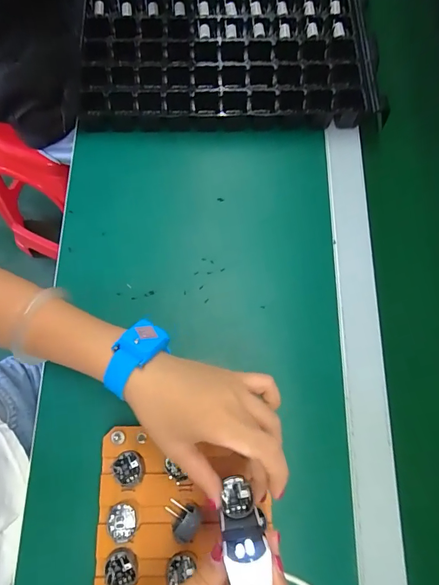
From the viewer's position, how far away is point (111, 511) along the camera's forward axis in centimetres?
32.2

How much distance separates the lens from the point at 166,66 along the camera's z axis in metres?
0.481

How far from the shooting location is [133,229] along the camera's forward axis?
1.427 ft

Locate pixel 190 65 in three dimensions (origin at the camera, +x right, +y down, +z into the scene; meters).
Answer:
(-0.036, -0.268, 0.481)

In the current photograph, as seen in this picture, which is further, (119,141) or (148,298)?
(119,141)

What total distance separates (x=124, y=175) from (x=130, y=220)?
0.189 ft

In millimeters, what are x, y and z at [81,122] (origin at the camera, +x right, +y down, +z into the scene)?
(-158, -195, 455)

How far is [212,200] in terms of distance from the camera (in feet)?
1.460

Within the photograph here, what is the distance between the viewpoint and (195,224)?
437 millimetres

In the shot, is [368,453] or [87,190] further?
[87,190]

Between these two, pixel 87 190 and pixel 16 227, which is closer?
pixel 87 190

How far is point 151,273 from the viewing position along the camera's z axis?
0.417 m

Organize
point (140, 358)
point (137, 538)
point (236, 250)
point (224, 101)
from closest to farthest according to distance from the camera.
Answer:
point (140, 358) < point (137, 538) < point (236, 250) < point (224, 101)

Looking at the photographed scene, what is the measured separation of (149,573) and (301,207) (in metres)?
0.383

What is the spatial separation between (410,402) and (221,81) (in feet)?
2.221

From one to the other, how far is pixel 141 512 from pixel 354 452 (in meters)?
0.202

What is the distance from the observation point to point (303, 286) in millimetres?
422

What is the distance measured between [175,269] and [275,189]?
0.144m

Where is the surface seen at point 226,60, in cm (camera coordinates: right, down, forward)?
(0.8, -27.5, 48.6)

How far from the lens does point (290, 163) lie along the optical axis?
0.459 m

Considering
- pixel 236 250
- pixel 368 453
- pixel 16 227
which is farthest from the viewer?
pixel 16 227

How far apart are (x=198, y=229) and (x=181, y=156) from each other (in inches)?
3.78

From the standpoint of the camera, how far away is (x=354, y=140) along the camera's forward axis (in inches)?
19.13
